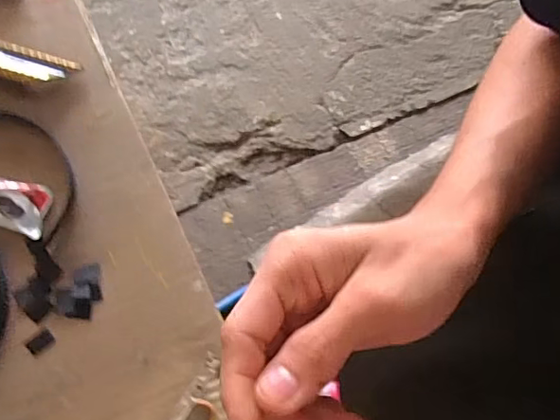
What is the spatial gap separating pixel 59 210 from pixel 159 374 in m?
0.19

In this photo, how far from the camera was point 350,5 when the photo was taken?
1.65 m

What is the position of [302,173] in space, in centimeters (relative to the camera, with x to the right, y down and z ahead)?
(5.8, -9.5, 146.2)

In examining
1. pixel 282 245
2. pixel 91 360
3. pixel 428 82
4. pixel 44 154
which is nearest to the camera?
pixel 282 245

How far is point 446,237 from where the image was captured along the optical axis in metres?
0.22

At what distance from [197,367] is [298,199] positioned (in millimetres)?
954

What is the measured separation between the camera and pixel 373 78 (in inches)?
62.10

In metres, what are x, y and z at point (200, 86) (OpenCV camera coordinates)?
(-0.223, -0.342, 1.512)

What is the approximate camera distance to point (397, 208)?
4.646 feet

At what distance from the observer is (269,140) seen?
1489mm

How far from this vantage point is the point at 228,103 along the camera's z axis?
1.50 m

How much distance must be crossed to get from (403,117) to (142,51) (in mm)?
750

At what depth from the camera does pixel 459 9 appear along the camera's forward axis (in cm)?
168.6

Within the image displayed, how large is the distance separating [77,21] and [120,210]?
23.4cm

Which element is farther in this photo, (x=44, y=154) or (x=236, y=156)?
(x=236, y=156)

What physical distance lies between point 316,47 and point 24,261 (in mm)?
1246

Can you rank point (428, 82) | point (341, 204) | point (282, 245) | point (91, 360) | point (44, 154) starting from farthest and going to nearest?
point (428, 82), point (341, 204), point (44, 154), point (91, 360), point (282, 245)

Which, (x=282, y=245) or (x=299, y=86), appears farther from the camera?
(x=299, y=86)

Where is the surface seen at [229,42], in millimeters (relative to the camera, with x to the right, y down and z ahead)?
(-147, -480, 1574)

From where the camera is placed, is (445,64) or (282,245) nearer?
(282,245)

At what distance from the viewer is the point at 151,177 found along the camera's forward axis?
55.9 centimetres

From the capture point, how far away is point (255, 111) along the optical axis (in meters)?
1.50

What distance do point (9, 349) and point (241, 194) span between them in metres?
0.97
